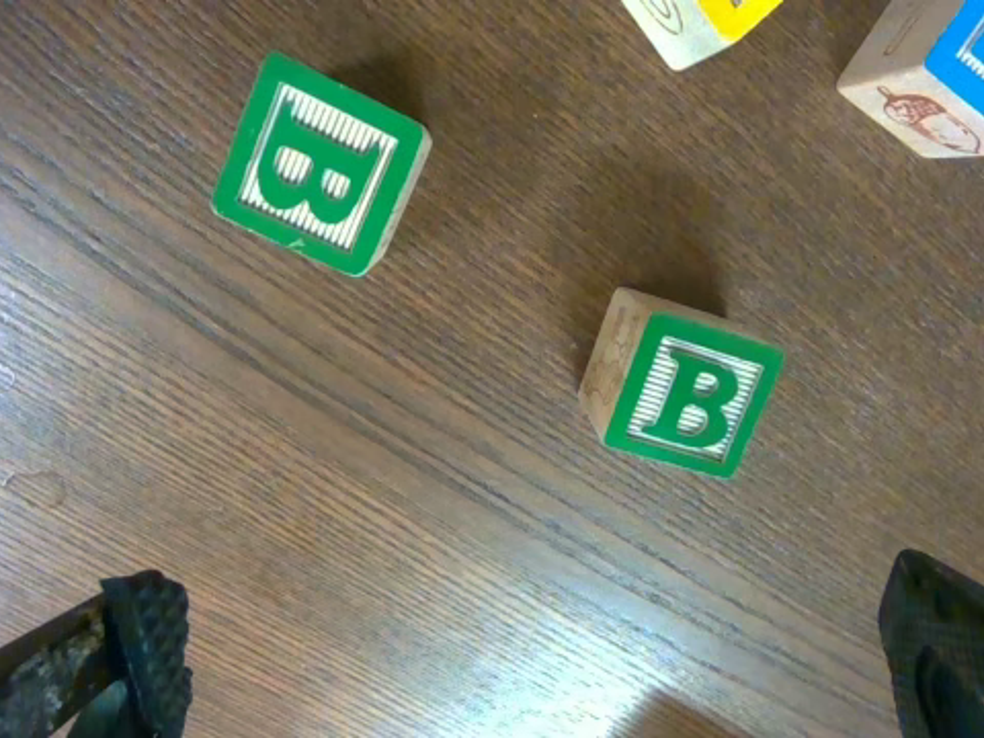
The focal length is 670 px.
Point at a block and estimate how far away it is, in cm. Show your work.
Pixel: (329, 152)
Opposite edges: (239, 131), (403, 206)
Span in the image = sqrt((403 - 239)^2 + (206 - 131)^2) = 180 px
True span: about 3.2 cm
Distance from the camera = focal length * true span / span in the image = 670 * 3.2 / 180 = 11.9 cm
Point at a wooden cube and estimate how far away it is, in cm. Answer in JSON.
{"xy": [691, 29], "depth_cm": 12.7}
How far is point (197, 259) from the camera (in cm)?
15.1
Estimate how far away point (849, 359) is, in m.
0.168
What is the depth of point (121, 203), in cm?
14.7
